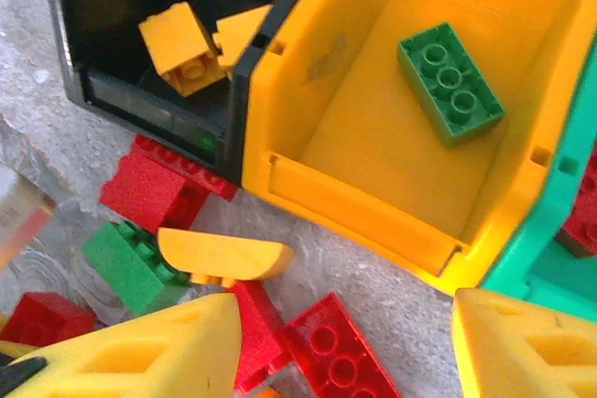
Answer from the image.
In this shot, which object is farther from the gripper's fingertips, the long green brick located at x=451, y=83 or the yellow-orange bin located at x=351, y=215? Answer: the long green brick
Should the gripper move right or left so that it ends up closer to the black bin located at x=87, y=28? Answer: left
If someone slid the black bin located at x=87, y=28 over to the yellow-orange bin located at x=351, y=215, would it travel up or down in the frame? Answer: down
